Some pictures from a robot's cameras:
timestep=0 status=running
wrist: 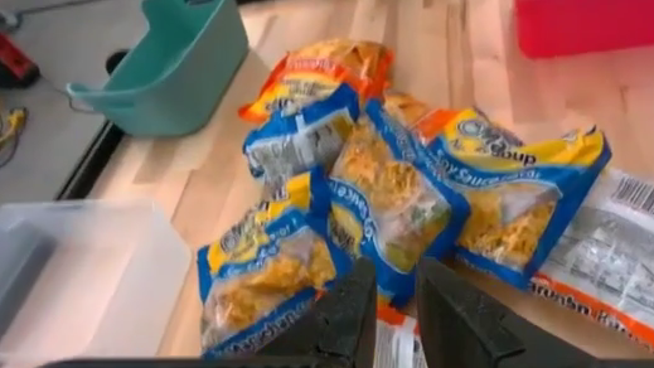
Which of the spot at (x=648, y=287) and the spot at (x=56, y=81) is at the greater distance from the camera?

spot at (x=56, y=81)

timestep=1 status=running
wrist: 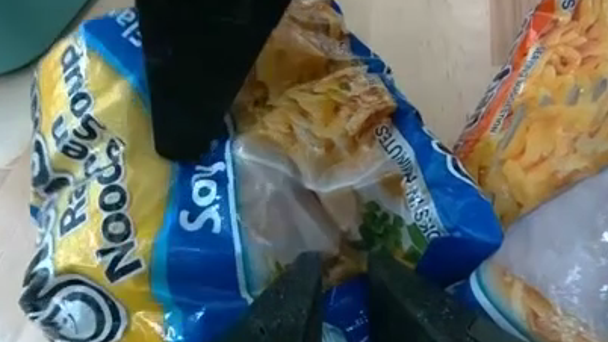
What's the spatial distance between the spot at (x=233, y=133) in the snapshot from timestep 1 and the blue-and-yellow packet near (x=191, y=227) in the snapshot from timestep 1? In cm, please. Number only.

2.2

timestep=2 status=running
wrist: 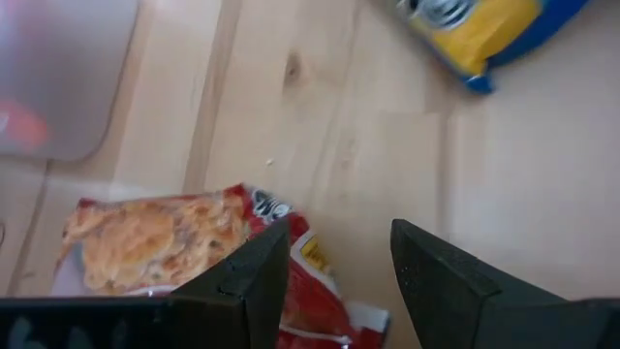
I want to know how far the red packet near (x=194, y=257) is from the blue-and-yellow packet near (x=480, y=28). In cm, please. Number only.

13.1

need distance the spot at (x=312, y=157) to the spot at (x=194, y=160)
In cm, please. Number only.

6.1

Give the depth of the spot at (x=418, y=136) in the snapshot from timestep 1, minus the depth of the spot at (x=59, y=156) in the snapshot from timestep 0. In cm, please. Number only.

-211.7

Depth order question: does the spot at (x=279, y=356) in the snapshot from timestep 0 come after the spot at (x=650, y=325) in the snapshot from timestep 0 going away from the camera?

No.

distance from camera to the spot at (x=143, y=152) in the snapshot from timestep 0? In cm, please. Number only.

49.1

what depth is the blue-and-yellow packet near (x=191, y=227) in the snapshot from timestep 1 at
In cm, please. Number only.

9.7

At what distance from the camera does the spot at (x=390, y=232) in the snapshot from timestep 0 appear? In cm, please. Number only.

24.0

